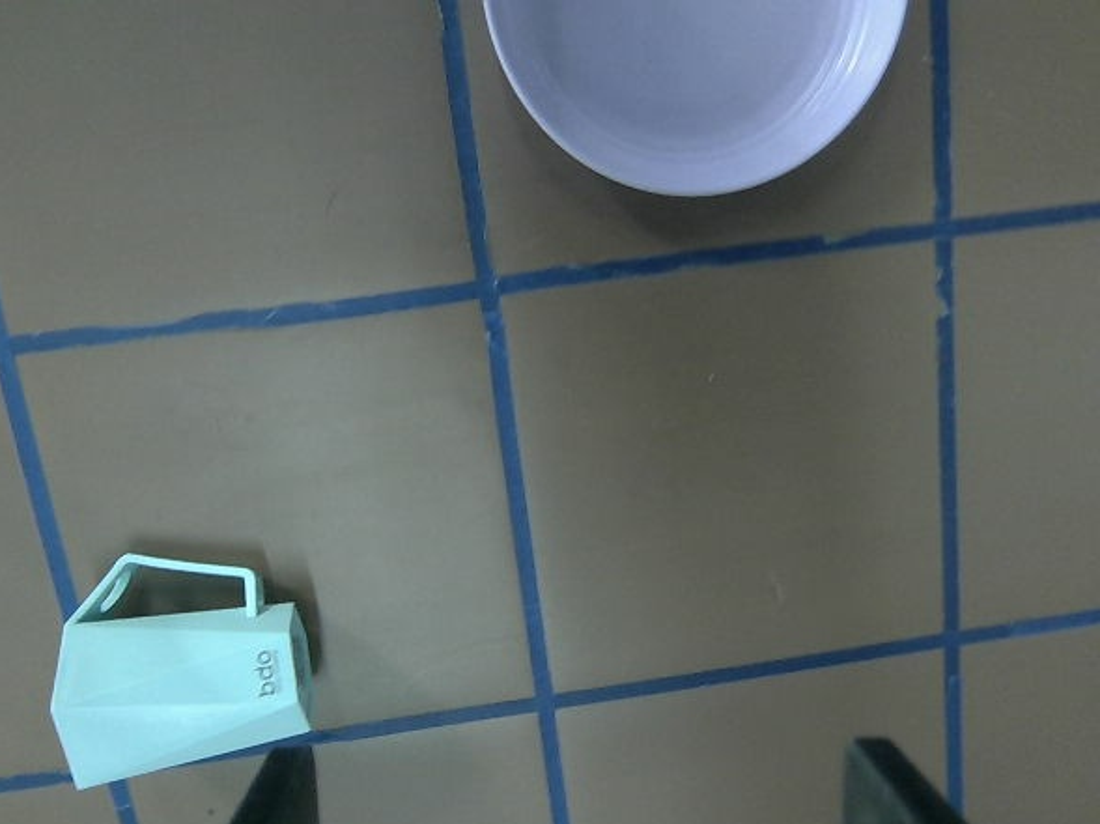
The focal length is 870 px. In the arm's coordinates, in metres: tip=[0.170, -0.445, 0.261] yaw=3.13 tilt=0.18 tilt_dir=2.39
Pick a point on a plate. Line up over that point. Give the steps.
Plate: pixel (682, 98)
Going straight down, the gripper lands at: (464, 444)
Offset right in the picture ~ 0.103 m
Offset up in the picture ~ 0.157 m
Picture right, in the arm's axes = (cos(yaw), sin(yaw)) = (cos(3.13), sin(3.13)) = (-1.000, 0.012)
Picture up, in the arm's axes = (-sin(yaw), cos(yaw)) = (-0.012, -1.000)
Move = offset right * picture right + offset up * picture up = 0.103 * (-1.000, 0.012) + 0.157 * (-0.012, -1.000) = (-0.105, -0.156) m
New position = tip + move = (0.170, -0.445) + (-0.105, -0.156) = (0.065, -0.601) m
Distance to move = sqrt((-0.105)**2 + (-0.156)**2) = 0.188 m
Lined up to begin with (within 0.02 m)? 0.188 >= 0.02, so no
